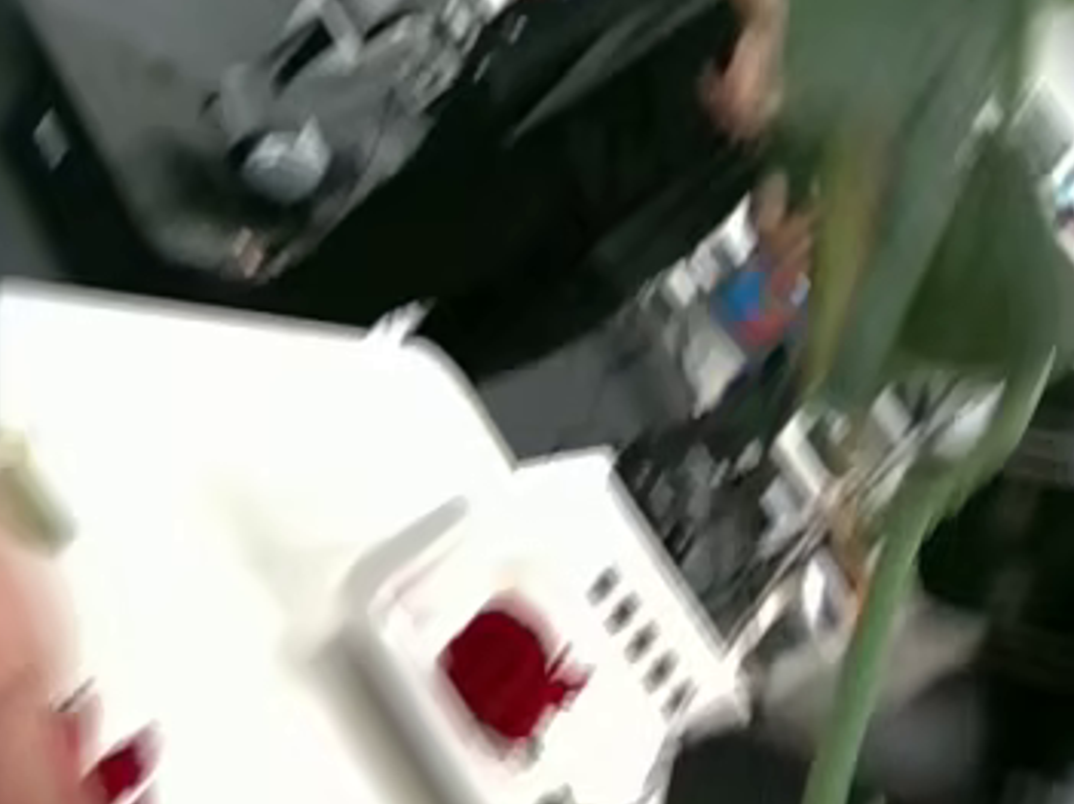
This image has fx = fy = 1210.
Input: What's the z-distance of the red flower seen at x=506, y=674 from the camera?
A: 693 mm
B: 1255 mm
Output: A
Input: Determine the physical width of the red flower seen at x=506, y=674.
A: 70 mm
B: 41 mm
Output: A
